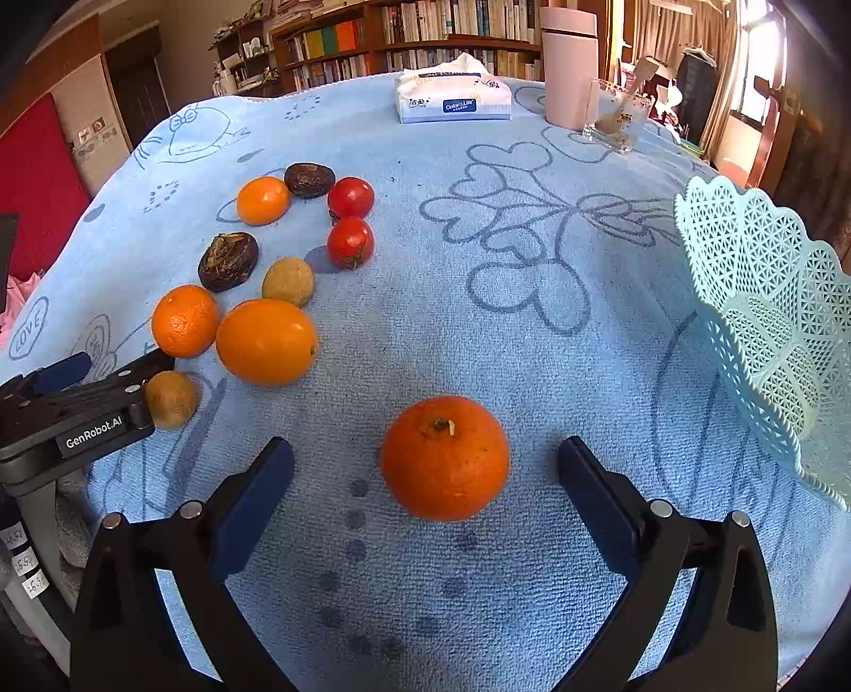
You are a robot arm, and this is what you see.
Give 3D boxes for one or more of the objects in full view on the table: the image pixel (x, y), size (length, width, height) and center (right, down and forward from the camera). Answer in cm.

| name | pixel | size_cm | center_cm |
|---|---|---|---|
| yellow-orange oval fruit | [265, 342] | [4.1, 2.8, 3.0] | [-6.1, 0.2, 12.1] |

